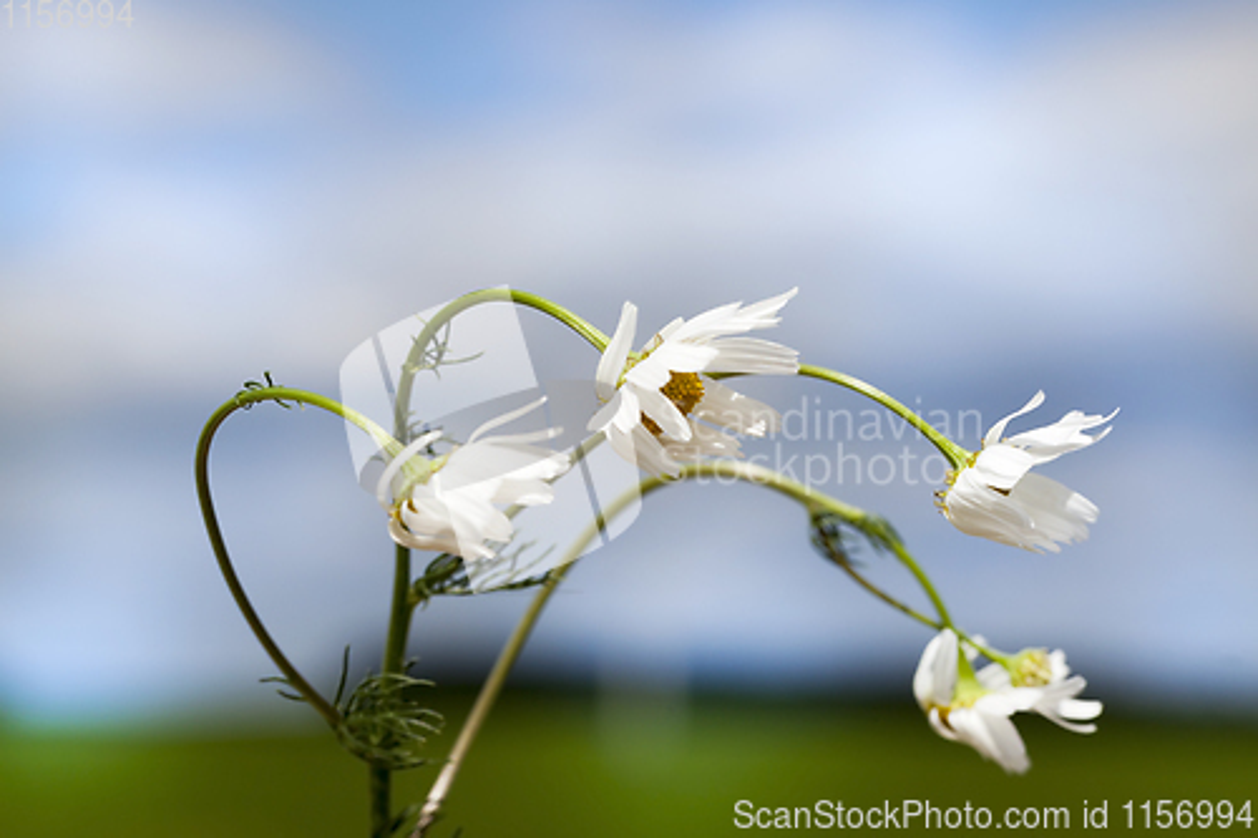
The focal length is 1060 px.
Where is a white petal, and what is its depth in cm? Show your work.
Location: (615, 353)
Edges: (602, 398), (632, 305)
Size in pixels = sqrt((632 - 602)^2 + (398 - 305)^2) = 98 px
Actual size ≈ 1.6 cm
Depth = focal length * actual size / size in pixels = 1060 * 1.6 / 98 = 17.3 cm
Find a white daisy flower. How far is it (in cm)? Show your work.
Location: (683, 386)
Edges: (590, 429), (796, 290)
Size in pixels = sqrt((796 - 590)^2 + (429 - 290)^2) = 249 px
Actual size ≈ 4.1 cm
Depth = focal length * actual size / size in pixels = 1060 * 4.1 / 249 = 17.5 cm
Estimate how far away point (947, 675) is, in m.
0.233
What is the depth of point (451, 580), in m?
0.226
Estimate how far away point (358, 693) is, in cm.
22.2
